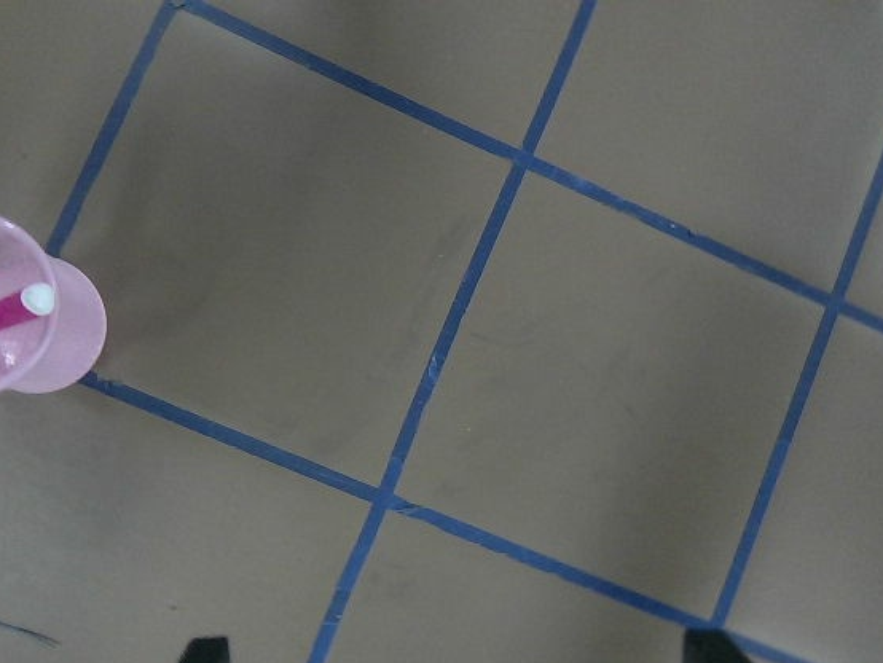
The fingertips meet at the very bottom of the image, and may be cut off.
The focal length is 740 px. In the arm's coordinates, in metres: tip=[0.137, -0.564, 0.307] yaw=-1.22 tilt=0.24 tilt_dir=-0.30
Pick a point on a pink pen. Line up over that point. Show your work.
Pink pen: pixel (31, 303)
Going straight down, the gripper lands at: (347, 514)
Error right in the picture: about -0.154 m
Error up in the picture: about 0.114 m
Picture right, in the arm's axes = (cos(yaw), sin(yaw)) = (cos(-1.22), sin(-1.22)) = (0.344, -0.939)
Picture up, in the arm's axes = (-sin(yaw), cos(yaw)) = (0.939, 0.344)
Move = error right * picture right + error up * picture up = -0.154 * (0.344, -0.939) + 0.114 * (0.939, 0.344) = (0.054, 0.184) m
Goal = tip + move = (0.137, -0.564) + (0.054, 0.184) = (0.191, -0.380) m
Length of the move = sqrt(0.054^2 + 0.184^2) = 0.192 m
Lined up to begin with (within 0.02 m)? 0.192 >= 0.02, so no
